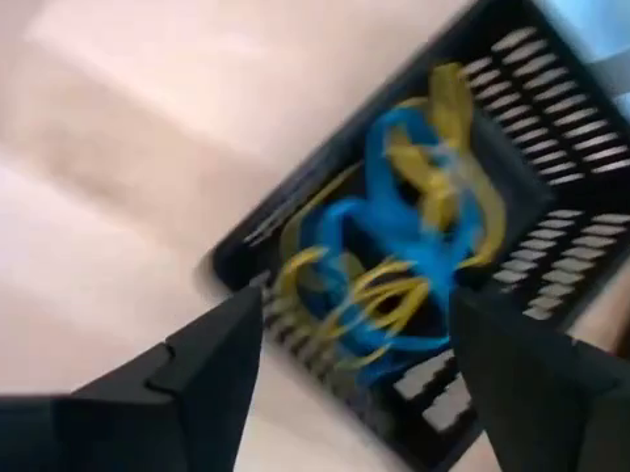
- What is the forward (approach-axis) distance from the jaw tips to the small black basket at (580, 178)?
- Roughly 9.5 cm ahead of the tips.
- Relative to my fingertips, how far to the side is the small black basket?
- From here, 10.8 cm right.
